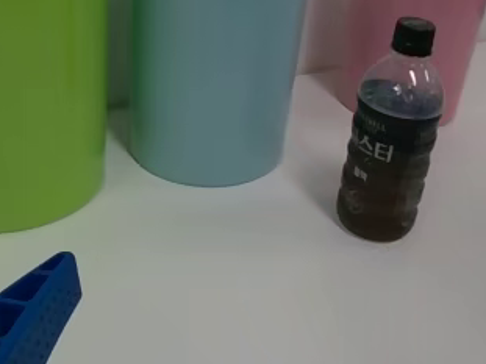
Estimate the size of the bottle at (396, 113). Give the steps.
Physical size: about 17.4 cm
Edge pixels: (372, 240), (416, 17)
Size in the image = sqrt((416 - 372)^2 + (240 - 17)^2) = 227 px
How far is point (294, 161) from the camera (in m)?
0.574
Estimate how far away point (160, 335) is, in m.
0.370
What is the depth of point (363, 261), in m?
0.457
